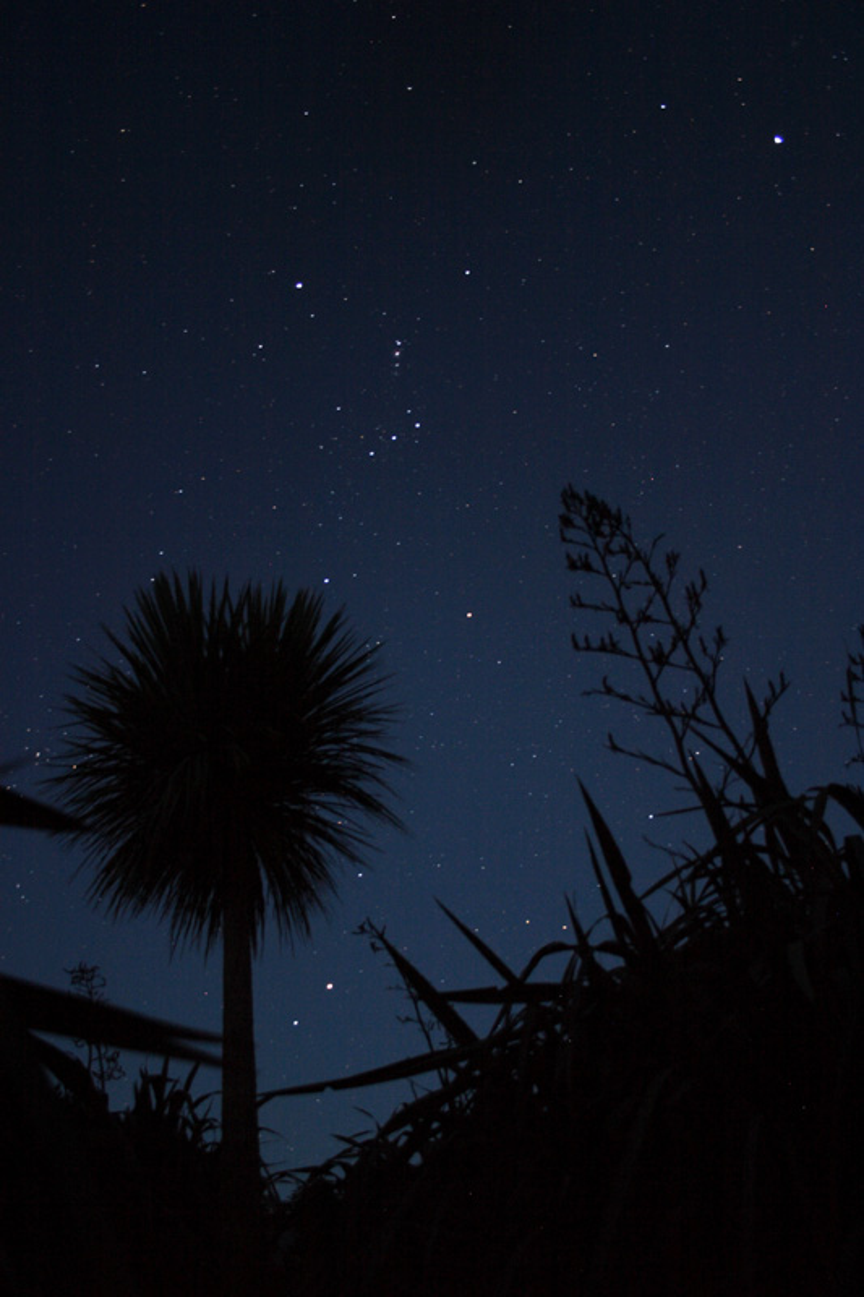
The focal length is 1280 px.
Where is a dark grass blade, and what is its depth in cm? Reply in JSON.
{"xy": [381, 1072], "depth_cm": 462.6}
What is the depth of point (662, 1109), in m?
4.147
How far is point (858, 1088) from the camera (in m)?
4.010
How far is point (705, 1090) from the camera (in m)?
4.131
